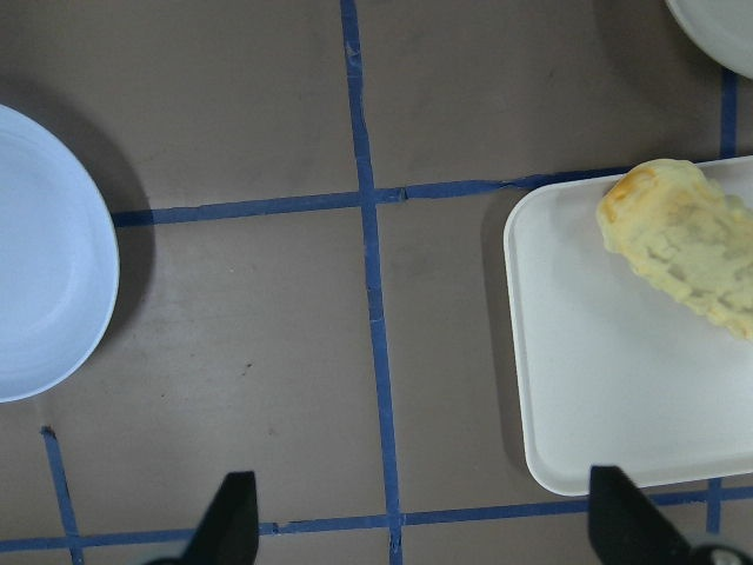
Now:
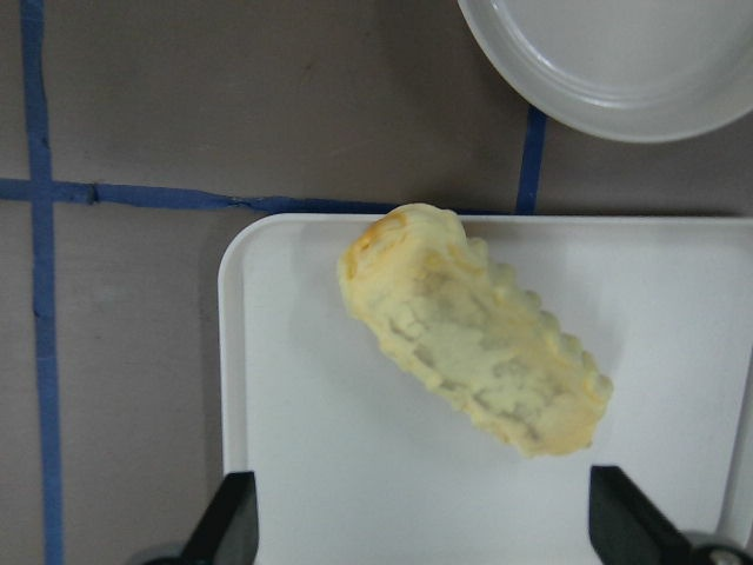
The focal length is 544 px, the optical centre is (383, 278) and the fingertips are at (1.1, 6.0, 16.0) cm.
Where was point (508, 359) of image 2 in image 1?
[746, 264]
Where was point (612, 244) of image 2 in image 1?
out of view
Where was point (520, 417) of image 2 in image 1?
out of view
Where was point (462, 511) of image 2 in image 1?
[705, 405]
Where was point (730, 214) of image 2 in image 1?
out of view
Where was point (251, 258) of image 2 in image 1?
[520, 224]
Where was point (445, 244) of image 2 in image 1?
[690, 183]
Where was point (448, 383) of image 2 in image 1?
[697, 291]
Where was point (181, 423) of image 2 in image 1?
[477, 358]
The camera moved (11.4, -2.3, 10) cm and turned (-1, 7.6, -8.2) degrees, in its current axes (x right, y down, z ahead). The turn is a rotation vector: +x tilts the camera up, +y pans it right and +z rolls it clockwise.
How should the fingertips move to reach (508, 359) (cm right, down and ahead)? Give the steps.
Same point in image 1: (746, 264)
Lens distortion: small
Corrected for the turn = (746, 264) rotated by (1, -7.6, 8.2) degrees = (649, 299)
Parallax in x = 649 - 508 = 141 px
Pixels from centre = 649 - 383 = 266 px
Depth = (focal length * move right - pixels from centre * move ahead) / parallax = (544 * 11.4 - 266 * 10) / 141 = (6201.6 - 2660) / 141 = 3541.6 / 141 = 25.1 cm
Right of the camera = (x - centre x) * depth / focal length = (508 - 383) * 25.1 / 544 = 5.8 cm
Down from the camera = (y - centre y) * depth / focal length = (359 - 278) * 25.1 / 544 = 3.7 cm
From the fingertips = (right, down, depth) - fingertips = (5.8, 3.7, 25.1) - (1.1, 6.0, 16.0) = (4.7, -2.3, 9.1) cm
Between the fingers? no
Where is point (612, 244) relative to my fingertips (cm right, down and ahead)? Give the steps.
Same point in image 1: out of view, so can't triangulate
Depth ~ 28.5 cm
Right of the camera = (x - centre x) * depth / focal length = (612 - 383) * 28.5 / 544 = 12.0 cm
Down from the camera = (y - centre y) * depth / focal length = (244 - 278) * 28.5 / 544 = -1.8 cm
From the fingertips = (right, down, depth) - fingertips = (12.0, -1.8, 28.5) - (1.1, 6.0, 16.0) = (10.9, -7.8, 12.5) cm
Between the fingers? no
